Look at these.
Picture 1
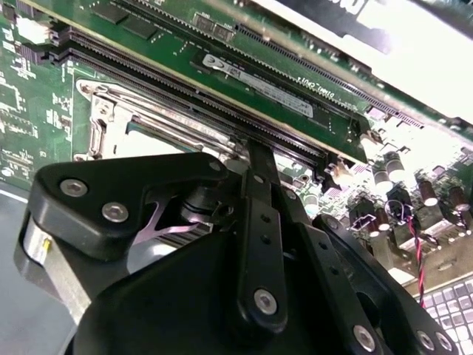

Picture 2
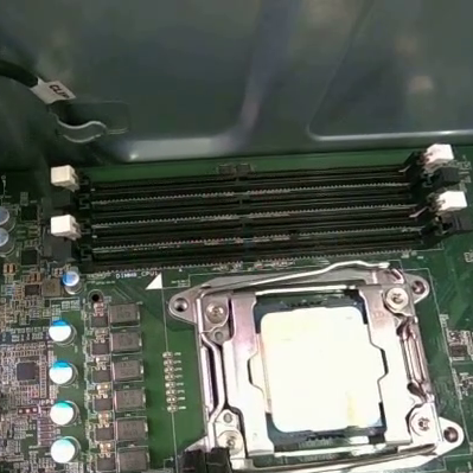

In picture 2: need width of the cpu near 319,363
The cpu near 319,363 has a width of 4.8 centimeters.

